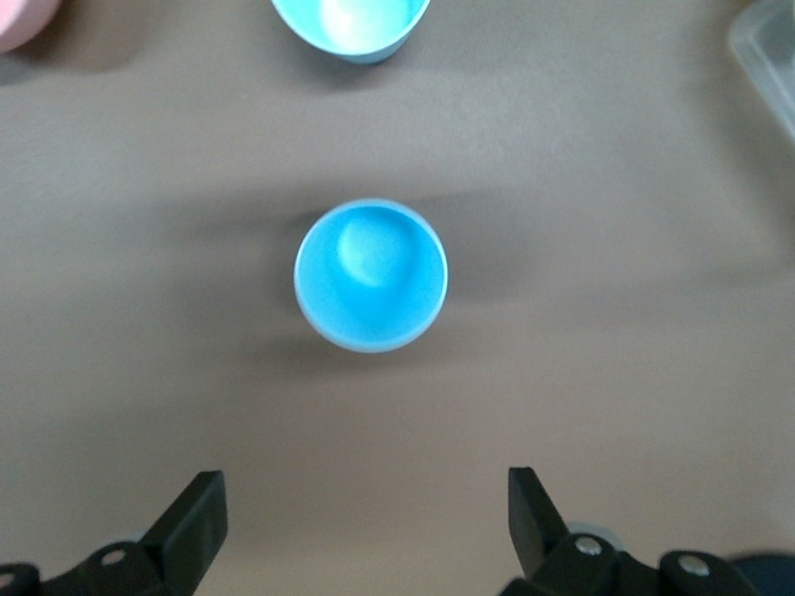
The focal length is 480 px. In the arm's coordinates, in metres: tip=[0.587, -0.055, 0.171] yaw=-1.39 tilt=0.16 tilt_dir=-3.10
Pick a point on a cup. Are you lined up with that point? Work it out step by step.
Cup: at (363, 31)
Where the gripper would land: (388, 317)
Offset right in the image ~ -0.012 m
Offset up in the image ~ 0.178 m
Image right, in the arm's axes = (cos(yaw), sin(yaw)) = (cos(-1.39), sin(-1.39)) = (0.180, -0.984)
Image up, in the arm's axes = (-sin(yaw), cos(yaw)) = (0.984, 0.180)
Move = offset right * image right + offset up * image up = -0.012 * (0.180, -0.984) + 0.178 * (0.984, 0.180) = (0.173, 0.044) m
Target = tip + move = (0.587, -0.055) + (0.173, 0.044) = (0.760, -0.011) m
Length of the move = sqrt(0.173**2 + 0.044**2) = 0.179 m
Lined up (within 0.02 m)? 0.179 >= 0.02, so no
